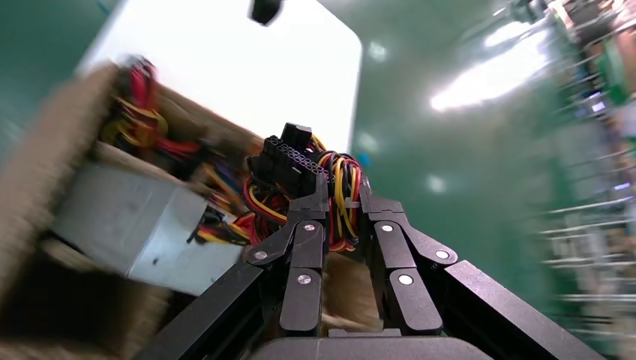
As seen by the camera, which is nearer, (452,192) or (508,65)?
(452,192)

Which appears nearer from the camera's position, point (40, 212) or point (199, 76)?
point (40, 212)

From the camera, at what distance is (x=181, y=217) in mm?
317

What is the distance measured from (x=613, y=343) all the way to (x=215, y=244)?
357.9cm

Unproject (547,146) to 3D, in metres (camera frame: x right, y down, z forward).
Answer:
(2.336, -0.381, 3.336)

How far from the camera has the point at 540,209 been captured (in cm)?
284.1

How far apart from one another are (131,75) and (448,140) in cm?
220.8

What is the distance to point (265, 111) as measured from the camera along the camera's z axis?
2.260 feet

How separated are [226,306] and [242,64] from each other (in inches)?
27.20

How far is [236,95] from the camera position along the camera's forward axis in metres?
0.66

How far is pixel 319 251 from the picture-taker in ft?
0.33

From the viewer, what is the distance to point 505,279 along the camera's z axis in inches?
86.21

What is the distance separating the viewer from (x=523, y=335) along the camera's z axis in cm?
7.2

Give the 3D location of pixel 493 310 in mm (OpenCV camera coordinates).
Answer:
(42, 31, 78)

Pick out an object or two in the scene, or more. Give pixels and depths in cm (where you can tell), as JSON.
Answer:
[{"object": "wires", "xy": [339, 196]}, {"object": "metal box", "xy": [136, 226], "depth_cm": 29.6}]

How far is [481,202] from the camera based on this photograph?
2.29m

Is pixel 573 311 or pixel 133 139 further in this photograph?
pixel 573 311

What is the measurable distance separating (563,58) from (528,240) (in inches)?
122.15
